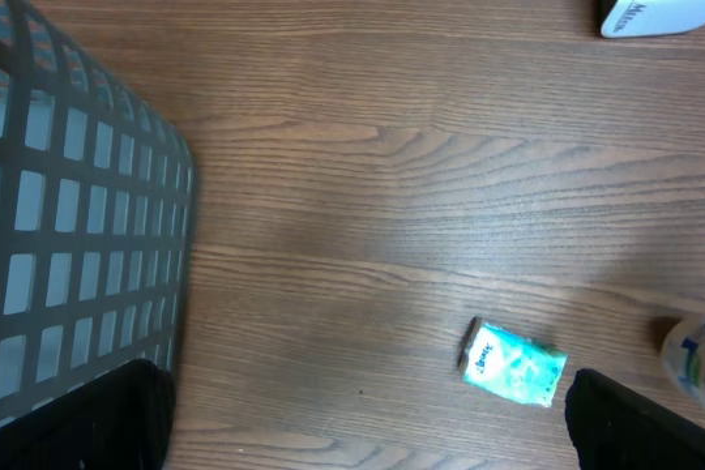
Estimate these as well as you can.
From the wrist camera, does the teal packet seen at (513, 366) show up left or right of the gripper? Hmm, right.
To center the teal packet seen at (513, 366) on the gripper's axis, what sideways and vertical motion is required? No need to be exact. Shift 12 centimetres right and 17 centimetres down.
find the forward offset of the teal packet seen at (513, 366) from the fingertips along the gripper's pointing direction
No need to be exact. 19 centimetres forward.
